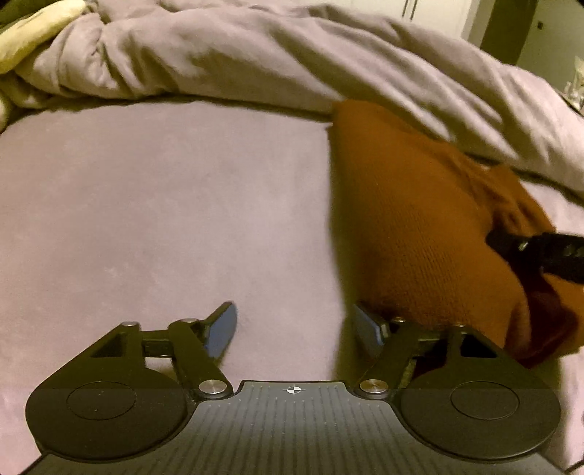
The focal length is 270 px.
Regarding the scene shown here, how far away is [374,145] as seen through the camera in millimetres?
197

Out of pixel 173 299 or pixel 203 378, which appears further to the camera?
pixel 173 299

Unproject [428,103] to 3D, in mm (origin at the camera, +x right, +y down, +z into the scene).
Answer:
(169, -172, 282)

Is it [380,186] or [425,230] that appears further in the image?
[380,186]

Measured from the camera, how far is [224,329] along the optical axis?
121mm

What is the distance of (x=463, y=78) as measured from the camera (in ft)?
0.900

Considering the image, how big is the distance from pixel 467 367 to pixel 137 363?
0.309ft

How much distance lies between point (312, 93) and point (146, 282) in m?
0.272

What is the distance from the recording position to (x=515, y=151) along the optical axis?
29.1 cm

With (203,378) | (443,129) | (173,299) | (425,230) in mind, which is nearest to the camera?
(203,378)

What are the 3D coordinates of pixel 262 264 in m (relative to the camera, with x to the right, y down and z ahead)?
(-0.021, 0.016, 0.184)

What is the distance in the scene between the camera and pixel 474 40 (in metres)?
2.339

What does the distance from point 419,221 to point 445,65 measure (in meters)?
0.307

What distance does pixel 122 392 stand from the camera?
0.050 metres

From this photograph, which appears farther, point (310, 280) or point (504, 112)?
point (504, 112)

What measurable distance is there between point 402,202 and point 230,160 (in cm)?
16.8

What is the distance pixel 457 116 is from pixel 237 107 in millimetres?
287

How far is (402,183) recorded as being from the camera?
0.160 metres

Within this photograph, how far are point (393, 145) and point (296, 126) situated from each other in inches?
5.48

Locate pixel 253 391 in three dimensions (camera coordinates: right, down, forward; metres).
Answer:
(-0.010, 0.038, 0.061)

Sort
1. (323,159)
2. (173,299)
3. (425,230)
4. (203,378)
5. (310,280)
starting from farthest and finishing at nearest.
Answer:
(323,159) → (310,280) → (173,299) → (425,230) → (203,378)

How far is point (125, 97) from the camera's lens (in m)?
0.310

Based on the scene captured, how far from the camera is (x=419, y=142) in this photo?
0.714 feet
